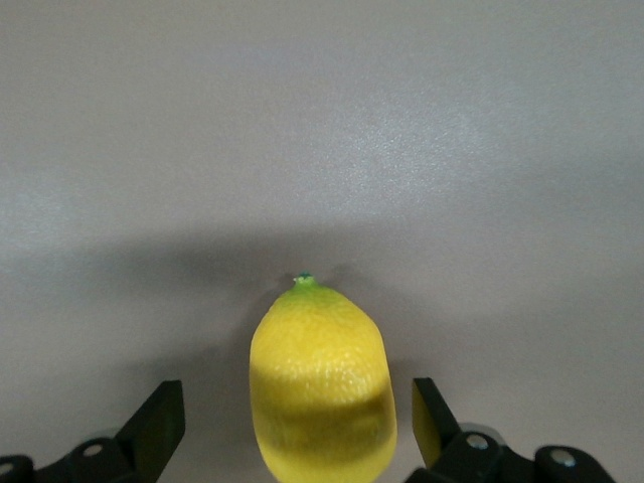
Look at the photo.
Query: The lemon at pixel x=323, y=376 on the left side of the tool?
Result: No
